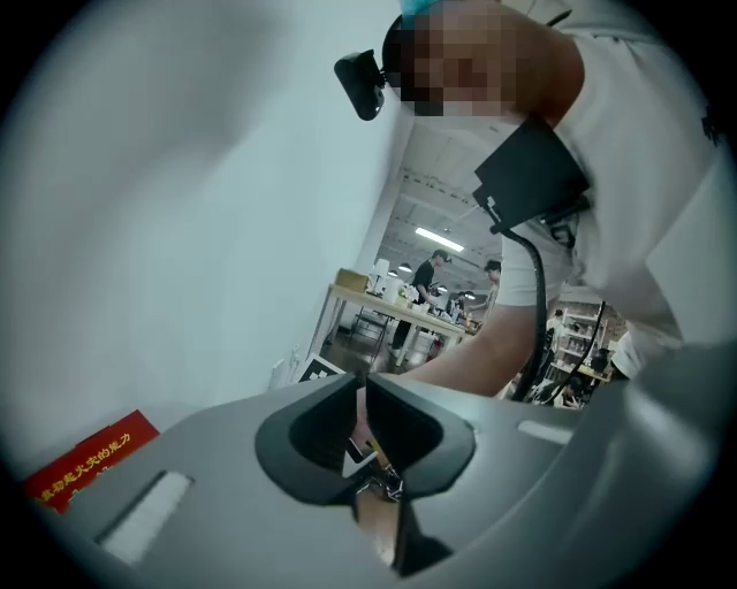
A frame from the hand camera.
between the spot at (366, 200) and the spot at (394, 251) which is further from camera
A: the spot at (366, 200)
B: the spot at (394, 251)
B
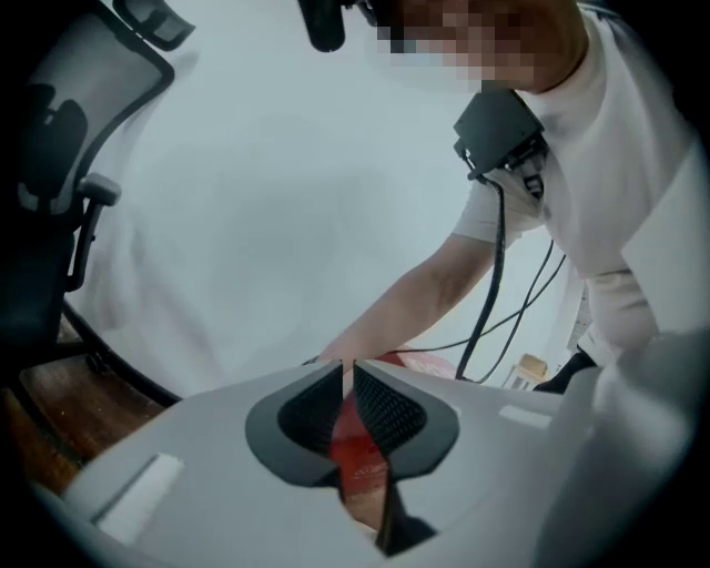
between the spot at (275, 333) and the spot at (216, 227) which is further from camera
A: the spot at (275, 333)
B: the spot at (216, 227)
A
